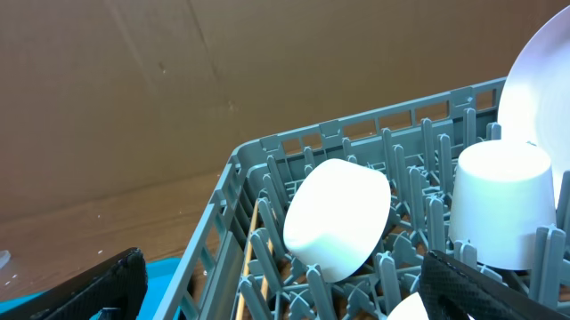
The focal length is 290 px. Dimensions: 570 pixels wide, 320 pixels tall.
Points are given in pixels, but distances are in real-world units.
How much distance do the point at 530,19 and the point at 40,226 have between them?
1.086m

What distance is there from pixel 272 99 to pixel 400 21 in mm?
270

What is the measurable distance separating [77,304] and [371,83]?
0.567m

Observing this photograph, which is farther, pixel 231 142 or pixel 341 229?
pixel 231 142

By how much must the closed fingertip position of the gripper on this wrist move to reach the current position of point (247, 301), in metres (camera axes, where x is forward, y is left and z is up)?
(0.124, 0.027, -0.074)

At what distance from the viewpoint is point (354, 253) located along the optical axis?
0.227 metres

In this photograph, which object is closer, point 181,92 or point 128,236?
point 128,236

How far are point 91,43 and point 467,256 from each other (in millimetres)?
677

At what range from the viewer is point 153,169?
0.671 metres

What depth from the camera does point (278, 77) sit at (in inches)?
22.16

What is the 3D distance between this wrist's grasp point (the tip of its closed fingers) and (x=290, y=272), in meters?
0.224

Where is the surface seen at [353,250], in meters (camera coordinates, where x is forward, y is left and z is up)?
(0.227, -0.056, -0.072)

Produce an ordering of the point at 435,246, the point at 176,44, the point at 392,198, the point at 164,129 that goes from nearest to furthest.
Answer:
the point at 435,246
the point at 392,198
the point at 176,44
the point at 164,129

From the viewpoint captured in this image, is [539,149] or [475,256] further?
[539,149]

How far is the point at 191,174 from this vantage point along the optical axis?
67.0cm

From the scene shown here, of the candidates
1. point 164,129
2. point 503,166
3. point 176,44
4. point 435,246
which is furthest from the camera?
point 164,129

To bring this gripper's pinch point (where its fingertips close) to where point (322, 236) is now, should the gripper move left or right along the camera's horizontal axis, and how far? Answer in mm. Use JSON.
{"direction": "right", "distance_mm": 32}

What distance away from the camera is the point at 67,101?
611 millimetres

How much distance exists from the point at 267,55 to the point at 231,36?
75 millimetres

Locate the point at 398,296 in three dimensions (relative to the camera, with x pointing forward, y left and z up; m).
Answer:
(0.212, -0.086, -0.102)

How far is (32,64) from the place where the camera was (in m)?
0.580

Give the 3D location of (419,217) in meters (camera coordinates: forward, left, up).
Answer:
(0.301, -0.143, -0.061)

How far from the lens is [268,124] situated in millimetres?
607

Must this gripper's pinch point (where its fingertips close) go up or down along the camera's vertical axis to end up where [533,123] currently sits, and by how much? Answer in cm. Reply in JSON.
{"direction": "up", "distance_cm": 7.2}

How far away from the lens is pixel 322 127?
0.435 m

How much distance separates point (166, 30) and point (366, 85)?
1.290 ft

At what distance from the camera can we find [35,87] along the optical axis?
1.973 feet
